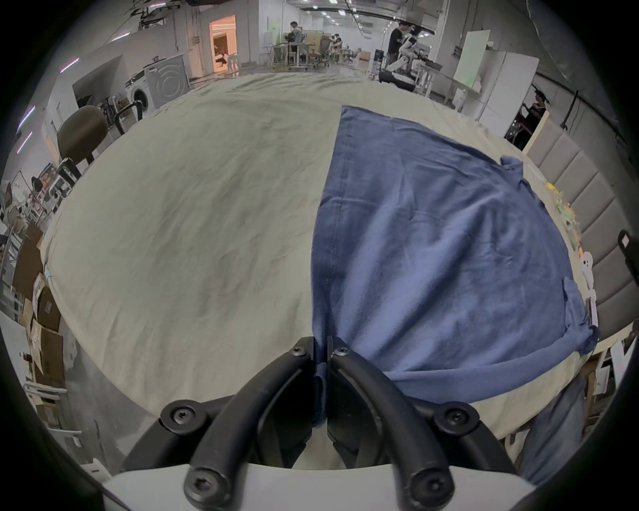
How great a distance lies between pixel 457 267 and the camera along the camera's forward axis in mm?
154

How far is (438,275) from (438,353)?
0.07 meters

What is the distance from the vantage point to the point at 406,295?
0.14 meters

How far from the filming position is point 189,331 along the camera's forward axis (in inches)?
4.42

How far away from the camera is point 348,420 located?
65mm

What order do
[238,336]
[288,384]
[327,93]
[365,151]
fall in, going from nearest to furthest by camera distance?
[288,384] → [238,336] → [365,151] → [327,93]

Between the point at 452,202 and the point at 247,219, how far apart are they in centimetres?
23.5

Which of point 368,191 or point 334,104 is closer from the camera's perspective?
point 368,191

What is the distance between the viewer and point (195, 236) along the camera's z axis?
150 mm

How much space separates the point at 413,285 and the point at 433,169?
18.4cm

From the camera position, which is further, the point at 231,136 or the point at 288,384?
the point at 231,136

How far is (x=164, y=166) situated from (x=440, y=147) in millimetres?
467

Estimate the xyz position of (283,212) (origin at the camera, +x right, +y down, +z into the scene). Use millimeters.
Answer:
(-33, -39, 167)

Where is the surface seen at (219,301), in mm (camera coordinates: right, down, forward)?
(-74, 33, 126)

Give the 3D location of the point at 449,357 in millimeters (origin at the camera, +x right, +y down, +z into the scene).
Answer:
(107, 83, 118)

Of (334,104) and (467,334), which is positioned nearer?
(467,334)

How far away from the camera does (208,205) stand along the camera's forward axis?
0.549 feet

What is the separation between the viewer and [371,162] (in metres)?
0.21

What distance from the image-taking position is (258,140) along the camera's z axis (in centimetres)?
22.9

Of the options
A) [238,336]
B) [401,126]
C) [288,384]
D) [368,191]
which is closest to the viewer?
[288,384]

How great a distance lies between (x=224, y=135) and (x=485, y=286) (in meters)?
0.40

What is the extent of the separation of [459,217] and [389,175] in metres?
0.10

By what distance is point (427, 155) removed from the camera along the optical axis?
9.63 inches
